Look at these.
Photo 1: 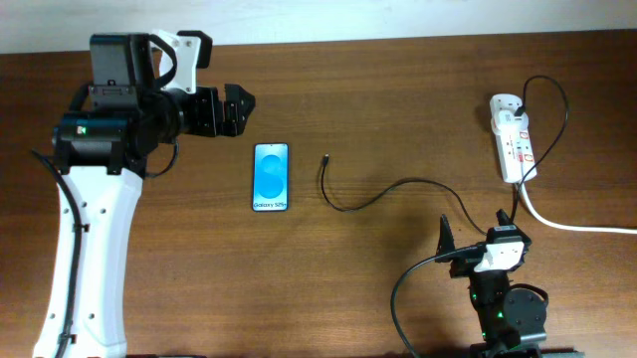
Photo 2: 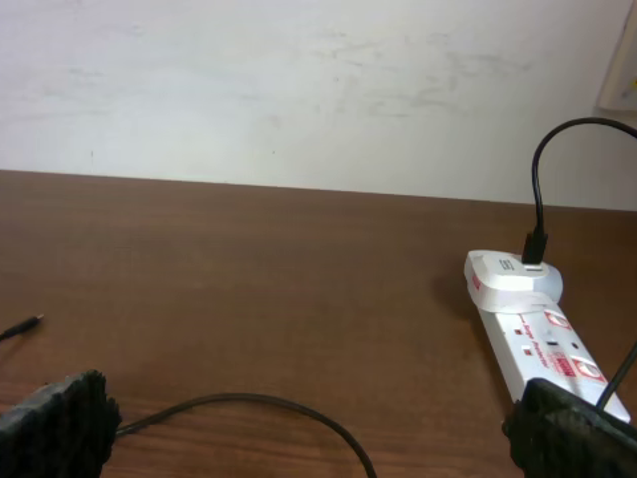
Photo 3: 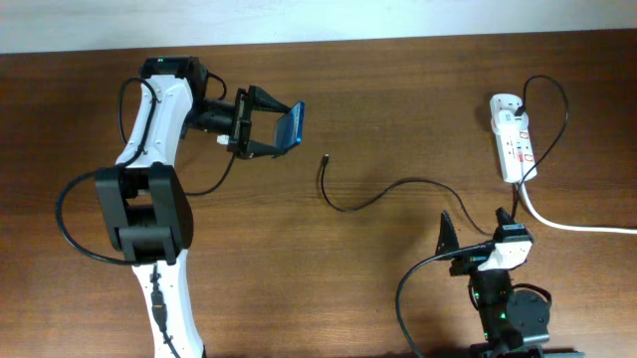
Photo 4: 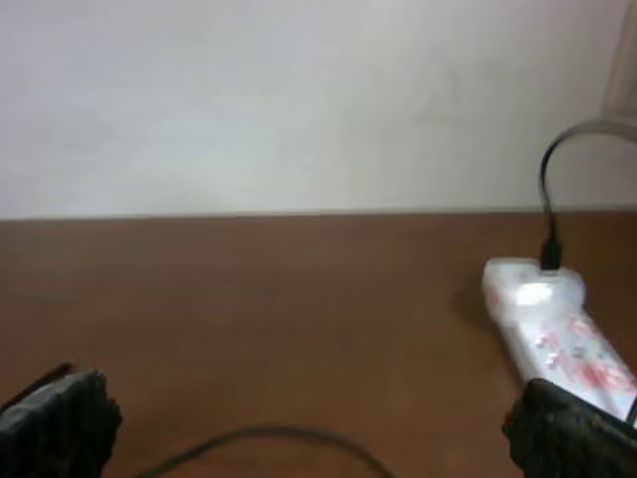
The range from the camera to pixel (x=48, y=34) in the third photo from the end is 21 inches.
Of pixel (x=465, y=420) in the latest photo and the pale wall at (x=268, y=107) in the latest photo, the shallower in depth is pixel (x=465, y=420) in the latest photo.
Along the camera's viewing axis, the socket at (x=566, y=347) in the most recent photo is 13 inches out.
